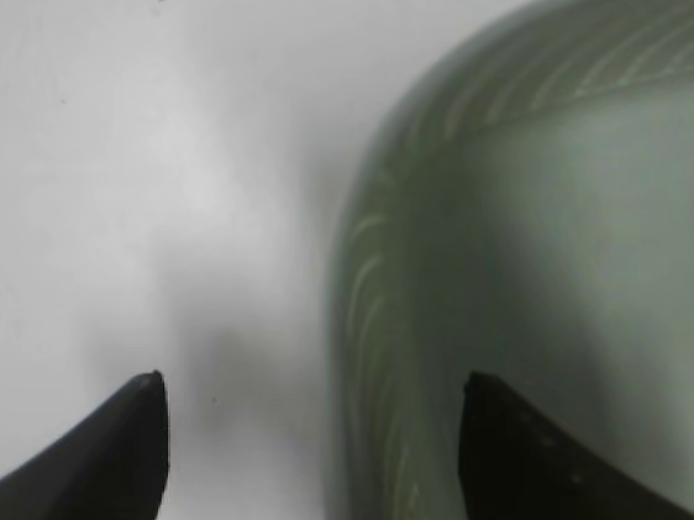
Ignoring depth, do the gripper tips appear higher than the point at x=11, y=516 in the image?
yep
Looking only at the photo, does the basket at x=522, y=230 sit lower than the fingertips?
nope
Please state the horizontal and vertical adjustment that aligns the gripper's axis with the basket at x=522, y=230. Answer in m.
right: 0.058; up: 0.023
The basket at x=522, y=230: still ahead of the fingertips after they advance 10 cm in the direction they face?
nope
